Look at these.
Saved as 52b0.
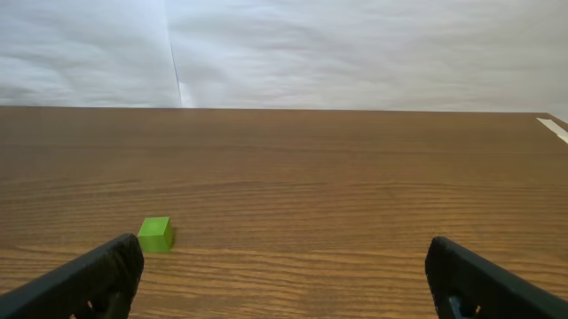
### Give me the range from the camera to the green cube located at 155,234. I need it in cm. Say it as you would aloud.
Twenty-nine centimetres.

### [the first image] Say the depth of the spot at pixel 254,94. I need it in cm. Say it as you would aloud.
Sixty-two centimetres.

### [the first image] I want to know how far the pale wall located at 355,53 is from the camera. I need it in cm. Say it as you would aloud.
Fifty-seven centimetres.

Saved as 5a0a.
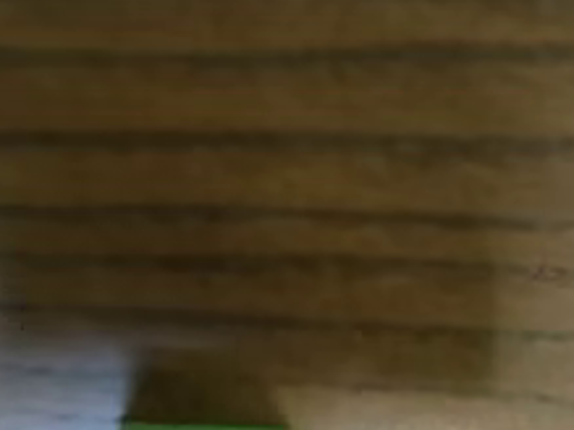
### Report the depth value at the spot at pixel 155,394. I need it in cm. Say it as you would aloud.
Fourteen centimetres.

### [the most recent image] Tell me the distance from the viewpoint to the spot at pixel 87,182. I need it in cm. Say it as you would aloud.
Thirteen centimetres.

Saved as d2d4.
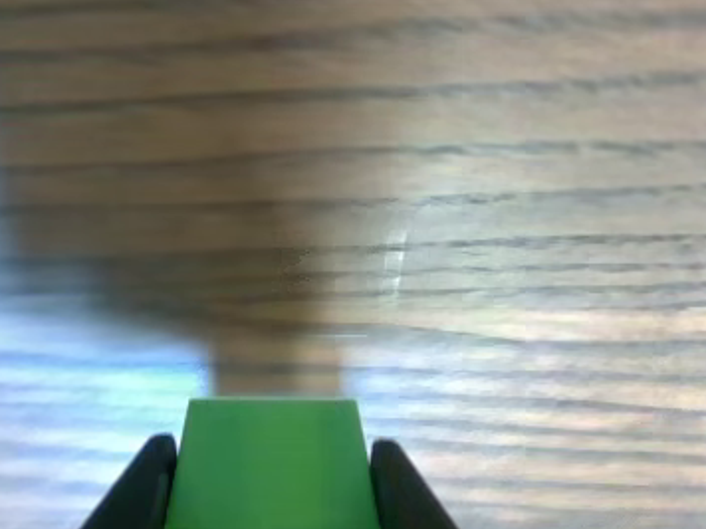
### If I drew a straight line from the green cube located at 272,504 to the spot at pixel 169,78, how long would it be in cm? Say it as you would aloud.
Six centimetres.

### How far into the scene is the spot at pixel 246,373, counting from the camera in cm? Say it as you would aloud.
Twelve centimetres.

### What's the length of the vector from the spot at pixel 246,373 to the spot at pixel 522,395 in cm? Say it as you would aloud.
Five centimetres.

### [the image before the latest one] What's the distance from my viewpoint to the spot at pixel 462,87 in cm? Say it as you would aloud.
Thirteen centimetres.

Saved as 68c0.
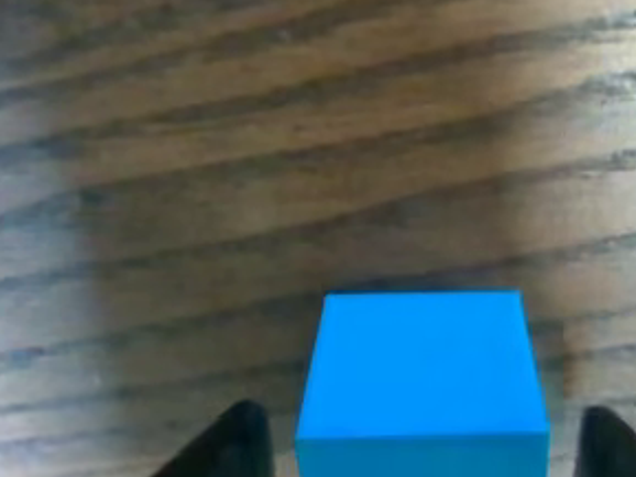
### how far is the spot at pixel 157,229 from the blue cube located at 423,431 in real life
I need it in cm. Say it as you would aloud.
Four centimetres.

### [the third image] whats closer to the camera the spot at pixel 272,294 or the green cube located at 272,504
The green cube located at 272,504.

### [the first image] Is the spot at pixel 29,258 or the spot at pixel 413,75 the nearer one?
The spot at pixel 29,258.

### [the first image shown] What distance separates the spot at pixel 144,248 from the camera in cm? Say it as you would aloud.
Thirty centimetres.

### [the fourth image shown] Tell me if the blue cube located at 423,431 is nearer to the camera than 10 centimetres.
Yes.

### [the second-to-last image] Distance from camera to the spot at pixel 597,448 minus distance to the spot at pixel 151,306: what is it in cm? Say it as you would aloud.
Three centimetres.

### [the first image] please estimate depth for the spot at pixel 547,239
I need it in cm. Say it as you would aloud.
Thirty-three centimetres.

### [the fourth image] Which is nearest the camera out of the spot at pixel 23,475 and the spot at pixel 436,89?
The spot at pixel 436,89.

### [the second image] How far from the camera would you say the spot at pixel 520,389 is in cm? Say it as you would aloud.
Fourteen centimetres.

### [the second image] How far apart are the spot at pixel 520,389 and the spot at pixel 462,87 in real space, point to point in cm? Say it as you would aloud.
Five centimetres.

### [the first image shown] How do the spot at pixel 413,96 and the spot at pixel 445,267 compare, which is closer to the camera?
The spot at pixel 445,267.

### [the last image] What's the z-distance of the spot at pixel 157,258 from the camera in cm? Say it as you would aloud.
Nine centimetres.

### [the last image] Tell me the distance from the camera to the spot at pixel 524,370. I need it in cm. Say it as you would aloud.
Eight centimetres.

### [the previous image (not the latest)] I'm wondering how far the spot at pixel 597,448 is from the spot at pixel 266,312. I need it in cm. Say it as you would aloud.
Eight centimetres.

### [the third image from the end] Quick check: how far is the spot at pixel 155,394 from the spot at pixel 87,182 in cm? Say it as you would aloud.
Four centimetres.

